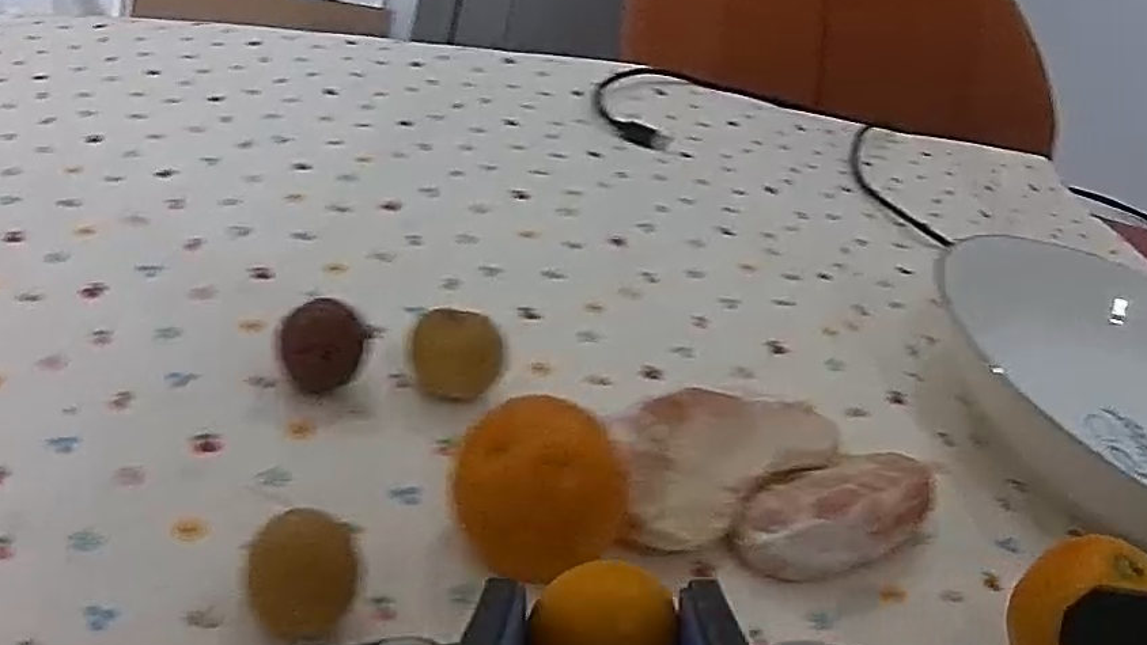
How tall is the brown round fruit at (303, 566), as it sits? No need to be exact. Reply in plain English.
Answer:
It stands 2cm high.
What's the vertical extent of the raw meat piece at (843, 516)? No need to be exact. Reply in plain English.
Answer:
It's 2cm tall.
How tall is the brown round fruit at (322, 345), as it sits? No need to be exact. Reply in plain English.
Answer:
I'd say 2cm.
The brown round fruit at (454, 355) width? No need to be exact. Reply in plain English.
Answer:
Somewhere near 3cm.
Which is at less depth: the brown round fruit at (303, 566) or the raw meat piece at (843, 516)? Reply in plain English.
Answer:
Going with the brown round fruit.
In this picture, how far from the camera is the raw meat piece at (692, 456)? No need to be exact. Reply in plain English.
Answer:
The camera is 26cm from the raw meat piece at (692, 456).
